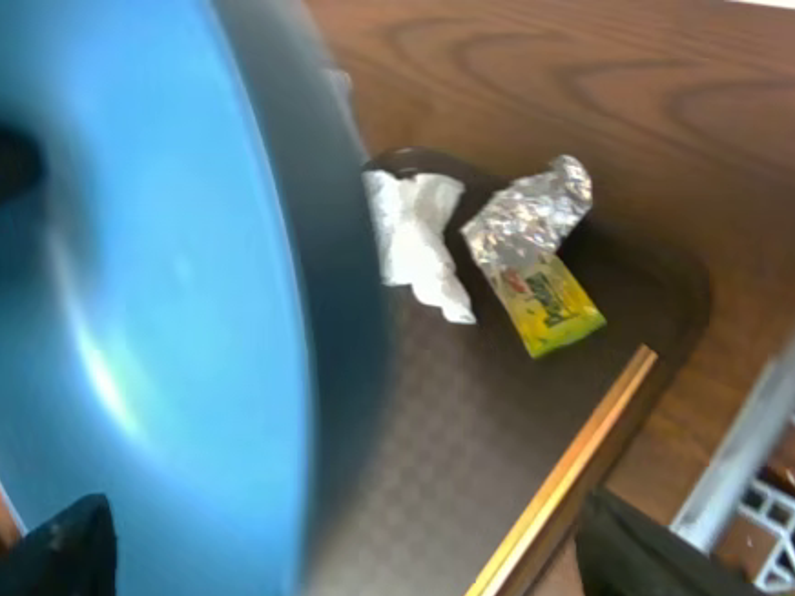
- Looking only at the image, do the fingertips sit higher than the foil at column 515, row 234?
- no
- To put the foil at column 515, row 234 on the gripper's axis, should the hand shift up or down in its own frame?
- down
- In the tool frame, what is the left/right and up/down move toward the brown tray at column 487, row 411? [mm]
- right by 92 mm / down by 157 mm
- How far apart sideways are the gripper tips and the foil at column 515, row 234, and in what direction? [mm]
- right by 117 mm
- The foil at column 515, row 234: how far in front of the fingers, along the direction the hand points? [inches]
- 14 in
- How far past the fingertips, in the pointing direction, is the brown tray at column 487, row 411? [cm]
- 28 cm
